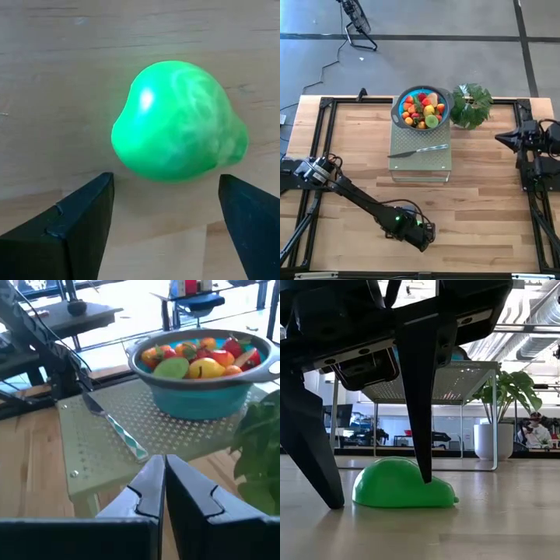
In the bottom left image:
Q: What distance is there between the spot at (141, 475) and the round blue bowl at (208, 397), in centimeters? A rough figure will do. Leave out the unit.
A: 24
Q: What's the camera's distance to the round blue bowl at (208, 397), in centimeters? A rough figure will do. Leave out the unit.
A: 30
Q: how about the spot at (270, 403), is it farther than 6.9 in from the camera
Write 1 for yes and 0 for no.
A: 1
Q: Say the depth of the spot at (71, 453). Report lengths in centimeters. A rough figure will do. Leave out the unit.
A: 33
